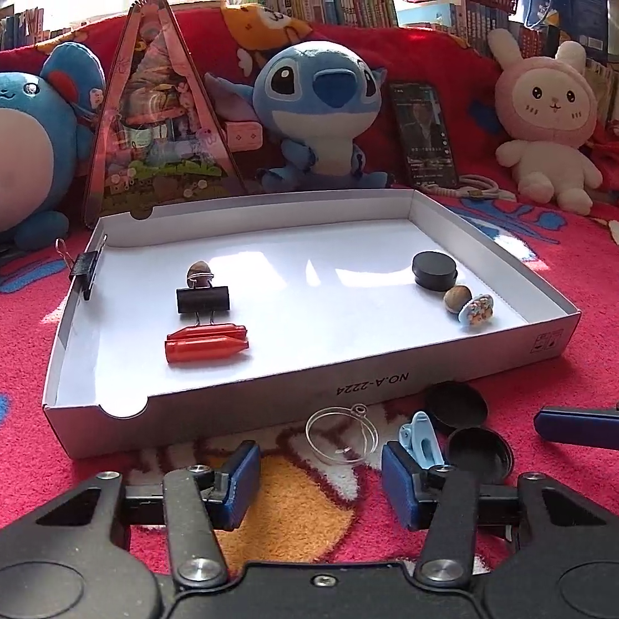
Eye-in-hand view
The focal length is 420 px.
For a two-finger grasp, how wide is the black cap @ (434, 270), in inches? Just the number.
1.4
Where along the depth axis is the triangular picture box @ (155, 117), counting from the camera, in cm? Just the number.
34.8
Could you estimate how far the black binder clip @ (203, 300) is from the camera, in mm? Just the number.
245
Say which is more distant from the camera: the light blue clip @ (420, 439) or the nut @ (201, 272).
nut
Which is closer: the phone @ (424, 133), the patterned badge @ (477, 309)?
patterned badge
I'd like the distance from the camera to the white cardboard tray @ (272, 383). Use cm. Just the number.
17.0
